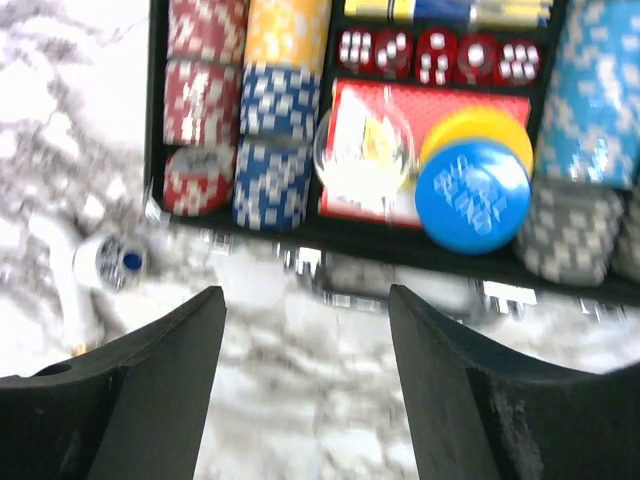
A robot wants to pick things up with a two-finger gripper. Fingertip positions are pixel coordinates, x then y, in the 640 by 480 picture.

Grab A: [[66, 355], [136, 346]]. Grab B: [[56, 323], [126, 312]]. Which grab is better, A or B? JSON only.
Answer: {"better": "B", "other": "slips"}

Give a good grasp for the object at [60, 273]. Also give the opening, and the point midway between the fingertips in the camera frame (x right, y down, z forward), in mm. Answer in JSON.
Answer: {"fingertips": [[97, 208], [129, 310]], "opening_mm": 73, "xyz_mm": [-143, 12, 267]}

